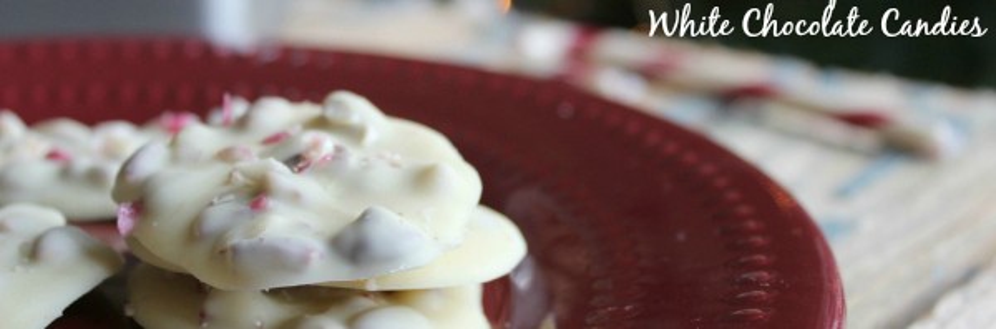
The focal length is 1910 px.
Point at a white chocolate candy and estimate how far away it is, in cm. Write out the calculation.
Position in the image: (299, 195)
Opposite edges: (120, 201), (478, 188)
Size in the image = sqrt((478 - 120)^2 + (201 - 188)^2) = 358 px
Actual size ≈ 5.8 cm
Distance = focal length * actual size / size in the image = 1910 * 5.8 / 358 = 30.9 cm
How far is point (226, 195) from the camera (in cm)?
30.8
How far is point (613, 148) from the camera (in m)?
0.395
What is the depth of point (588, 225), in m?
0.366
